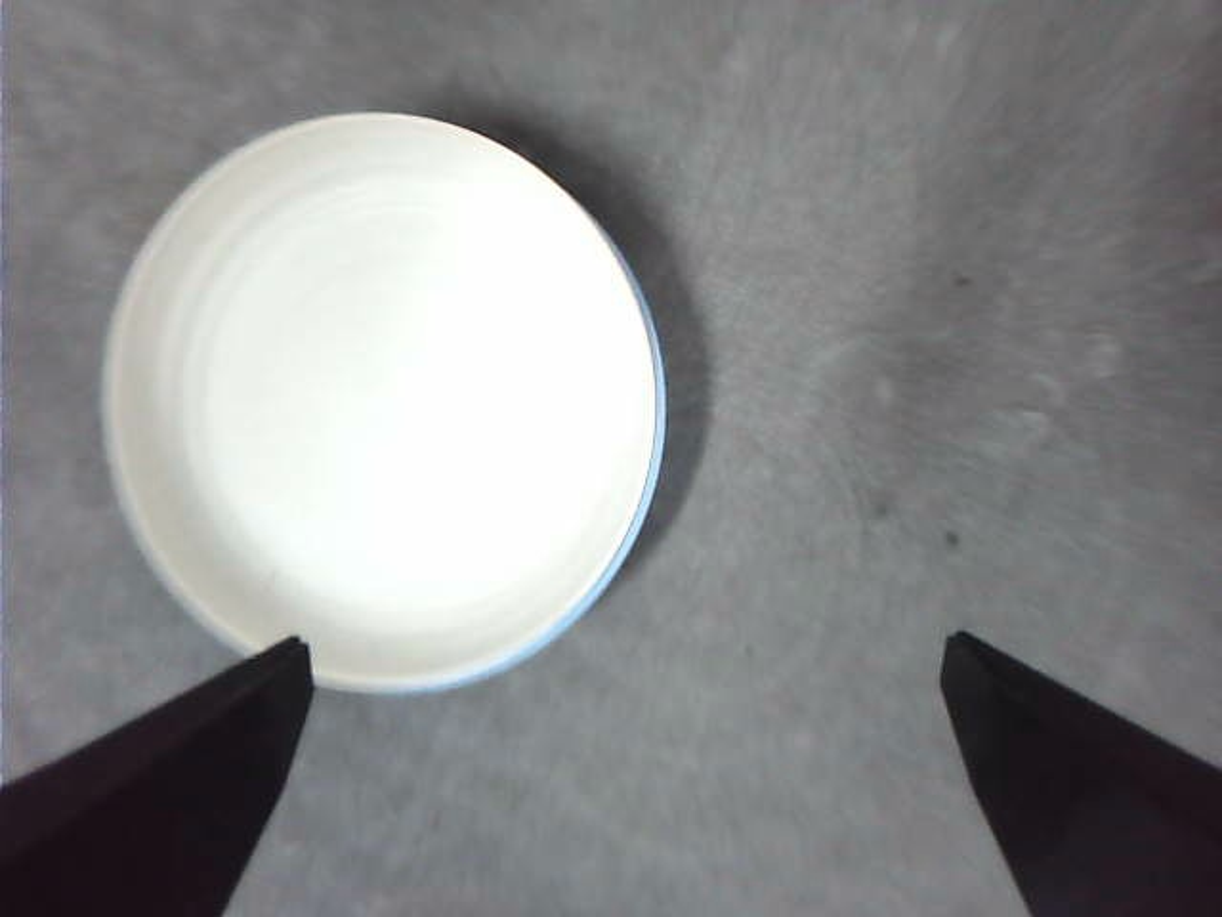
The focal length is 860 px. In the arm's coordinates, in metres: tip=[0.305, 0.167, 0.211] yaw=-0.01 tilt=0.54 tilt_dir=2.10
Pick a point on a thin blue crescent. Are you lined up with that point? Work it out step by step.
Thin blue crescent: pixel (661, 411)
Where the gripper would land: (780, 586)
Gap right in the picture ≈ -0.038 m
Gap up in the picture ≈ 0.059 m
Picture right, in the arm's axes = (cos(yaw), sin(yaw)) = (cos(-0.01), sin(-0.01)) = (1.000, -0.010)
Picture up, in the arm's axes = (-sin(yaw), cos(yaw)) = (0.010, 1.000)
Move = gap right · picture right + gap up · picture up = -0.038 · (1.000, -0.010) + 0.059 · (0.010, 1.000) = (-0.037, 0.059) m
Target = tip + move = (0.305, 0.167) + (-0.037, 0.059) = (0.268, 0.226) m
Distance to move = √((-0.037)² + 0.059²) = 0.070 m
Lined up (within 0.02 m)? 0.070 ≥ 0.02, so no
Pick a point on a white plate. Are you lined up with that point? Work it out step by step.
White plate: pixel (382, 390)
Where the gripper would land: (780, 586)
Gap right in the picture ≈ -0.146 m
Gap up in the picture ≈ 0.070 m
Picture right, in the arm's axes = (cos(yaw), sin(yaw)) = (cos(-0.01), sin(-0.01)) = (1.000, -0.010)
Picture up, in the arm's axes = (-sin(yaw), cos(yaw)) = (0.010, 1.000)
Move = gap right · picture right + gap up · picture up = -0.146 · (1.000, -0.010) + 0.070 · (0.010, 1.000) = (-0.145, 0.071) m
Target = tip + move = (0.305, 0.167) + (-0.145, 0.071) = (0.160, 0.238) m
Distance to move = √((-0.145)² + 0.071²) = 0.161 m
Lined up (within 0.02 m)? 0.161 ≥ 0.02, so no
